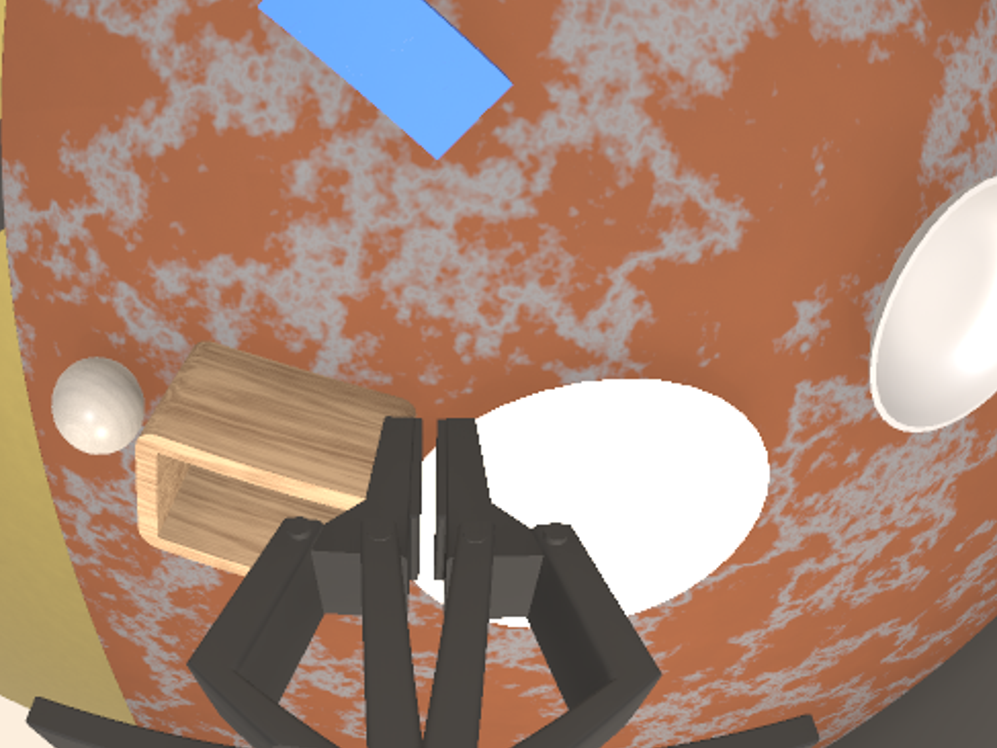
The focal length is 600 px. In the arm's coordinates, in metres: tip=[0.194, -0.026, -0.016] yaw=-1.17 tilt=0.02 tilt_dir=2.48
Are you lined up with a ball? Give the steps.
Ball: at (97, 406)
Going straight down, the gripper lands at: (436, 300)
Offset right in the picture ≈ -0.125 m
Offset up in the picture ≈ -0.032 m
Picture right, in the arm's axes = (cos(yaw), sin(yaw)) = (cos(-1.17), sin(-1.17)) = (0.390, -0.921)
Picture up, in the arm's axes = (-sin(yaw), cos(yaw)) = (0.921, 0.390)
Move = offset right × picture right + offset up × picture up = -0.125 × (0.390, -0.921) + (-0.032) × (0.921, 0.390) = (-0.078, 0.103) m
New position = tip + move = (0.194, -0.026) + (-0.078, 0.103) = (0.116, 0.077) m
Length of the move = √((-0.078)² + 0.103²) = 0.129 m
Lined up (within 0.02 m)? 0.129 ≥ 0.02, so no
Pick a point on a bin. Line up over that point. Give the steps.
Bin: at (254, 443)
Going straight down, the gripper lands at: (436, 300)
Offset right in the picture ≈ -0.057 m
Offset up in the picture ≈ -0.030 m
Picture right, in the arm's axes = (cos(yaw), sin(yaw)) = (cos(-1.17), sin(-1.17)) = (0.390, -0.921)
Picture up, in the arm's axes = (-sin(yaw), cos(yaw)) = (0.921, 0.390)
Move = offset right × picture right + offset up × picture up = -0.057 × (0.390, -0.921) + (-0.030) × (0.921, 0.390) = (-0.050, 0.041) m
New position = tip + move = (0.194, -0.026) + (-0.050, 0.041) = (0.144, 0.015) m
Length of the move = √((-0.050)² + 0.041²) = 0.065 m
Lined up already (within 0.02 m)? 0.065 ≥ 0.02, so no
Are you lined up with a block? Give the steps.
Block: at (385, 39)
Going straight down, the gripper lands at: (436, 300)
Offset right in the picture ≈ -0.014 m
Offset up in the picture ≈ 0.090 m
Picture right, in the arm's axes = (cos(yaw), sin(yaw)) = (cos(-1.17), sin(-1.17)) = (0.390, -0.921)
Picture up, in the arm's axes = (-sin(yaw), cos(yaw)) = (0.921, 0.390)
Move = offset right × picture right + offset up × picture up = -0.014 × (0.390, -0.921) + 0.090 × (0.921, 0.390) = (0.077, 0.048) m
New position = tip + move = (0.194, -0.026) + (0.077, 0.048) = (0.271, 0.022) m
Length of the move = √(0.077² + 0.048²) = 0.091 m
Lined up (within 0.02 m)? 0.091 ≥ 0.02, so no
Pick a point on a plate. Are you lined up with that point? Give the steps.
Plate: at (621, 480)
Going straight down, the gripper lands at: (436, 300)
Offset right in the picture ≈ 0.083 m
Offset up in the picture ≈ -0.085 m
Picture right, in the arm's axes = (cos(yaw), sin(yaw)) = (cos(-1.17), sin(-1.17)) = (0.390, -0.921)
Picture up, in the arm's axes = (-sin(yaw), cos(yaw)) = (0.921, 0.390)
Move = offset right × picture right + offset up × picture up = 0.083 × (0.390, -0.921) + (-0.085) × (0.921, 0.390) = (-0.046, -0.110) m
New position = tip + move = (0.194, -0.026) + (-0.046, -0.110) = (0.148, -0.136) m
Length of the move = √((-0.046)² + (-0.110)²) = 0.119 m
Lined up (within 0.02 m)? 0.119 ≥ 0.02, so no
